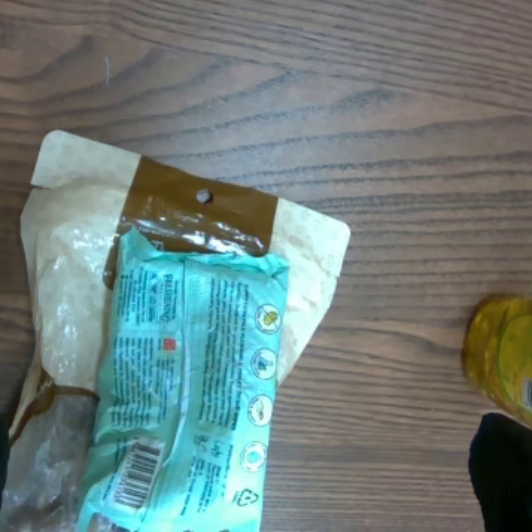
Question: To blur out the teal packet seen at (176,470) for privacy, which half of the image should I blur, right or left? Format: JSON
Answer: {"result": "left"}

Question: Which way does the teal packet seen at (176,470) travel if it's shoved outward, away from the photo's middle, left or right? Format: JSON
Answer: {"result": "left"}

